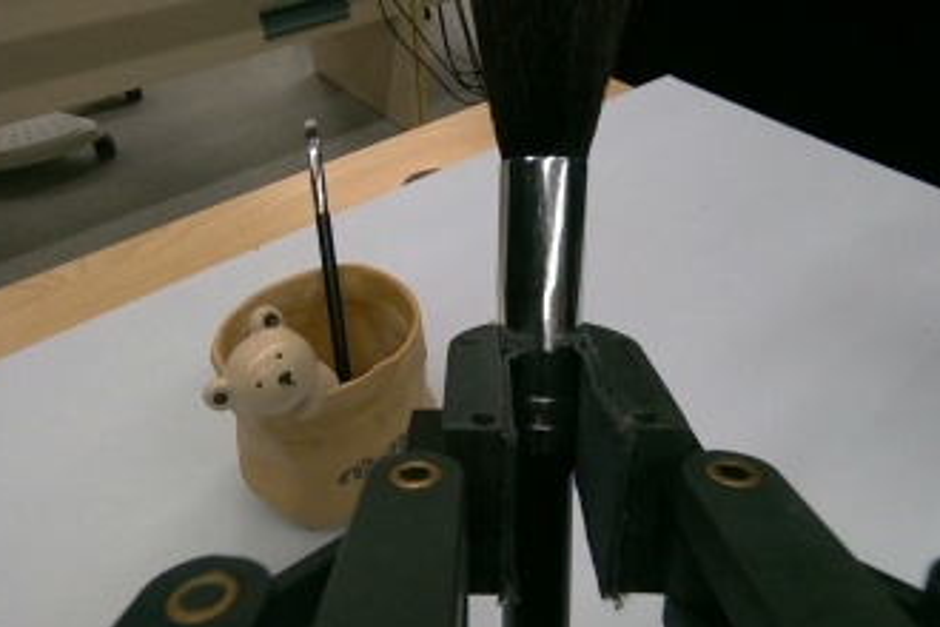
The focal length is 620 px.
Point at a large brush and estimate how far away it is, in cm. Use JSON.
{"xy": [542, 240], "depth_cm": 8.2}
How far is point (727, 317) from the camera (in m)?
0.339
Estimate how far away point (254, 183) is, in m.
1.578
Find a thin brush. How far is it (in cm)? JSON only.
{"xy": [331, 257], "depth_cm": 24.9}
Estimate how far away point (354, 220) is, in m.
0.406
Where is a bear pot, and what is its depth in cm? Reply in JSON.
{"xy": [326, 414], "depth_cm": 21.0}
